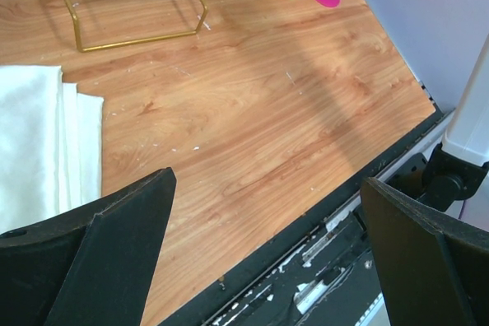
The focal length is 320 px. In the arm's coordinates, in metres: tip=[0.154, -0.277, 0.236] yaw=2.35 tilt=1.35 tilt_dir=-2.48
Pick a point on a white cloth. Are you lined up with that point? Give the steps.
White cloth: at (50, 123)
Going straight down, the gripper lands at: (169, 243)
Offset right in the image ≈ -0.129 m
Offset up in the image ≈ 0.092 m
Image right, in the arm's axes = (cos(yaw), sin(yaw)) = (cos(2.35), sin(2.35)) = (-0.703, 0.711)
Image up, in the arm's axes = (-sin(yaw), cos(yaw)) = (-0.711, -0.703)
Move = offset right × image right + offset up × image up = -0.129 × (-0.703, 0.711) + 0.092 × (-0.711, -0.703) = (0.025, -0.156) m
New position = tip + move = (0.154, -0.277) + (0.025, -0.156) = (0.179, -0.433) m
Distance to move = √(0.025² + (-0.156)²) = 0.158 m
Lined up (within 0.02 m)? 0.158 ≥ 0.02, so no
